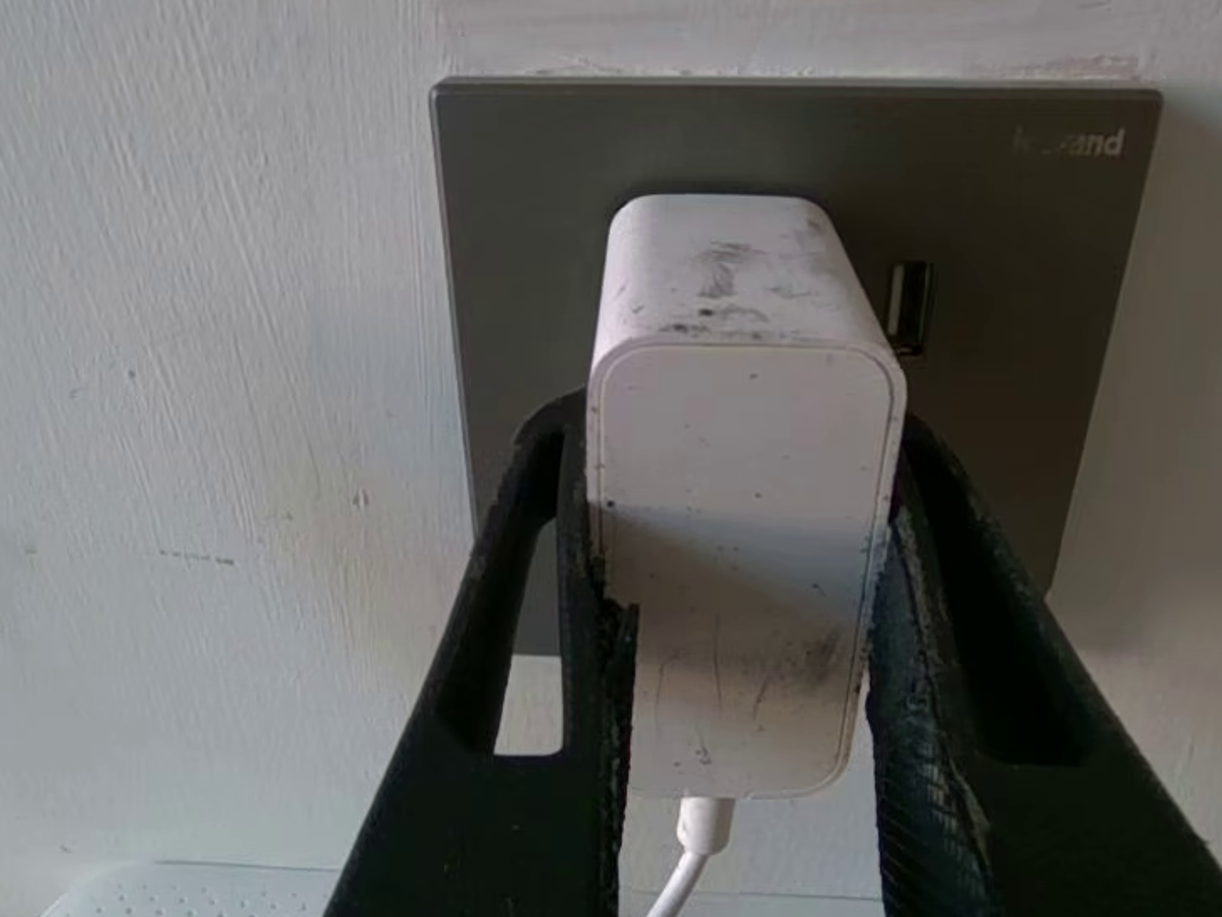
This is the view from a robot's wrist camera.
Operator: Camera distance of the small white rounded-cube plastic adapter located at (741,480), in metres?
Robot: Somewhere near 0.104 m.
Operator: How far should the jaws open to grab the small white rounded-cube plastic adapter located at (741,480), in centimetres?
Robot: About 2.9 cm across.
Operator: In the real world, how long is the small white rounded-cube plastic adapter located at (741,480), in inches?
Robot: I'd say 2.7 in.
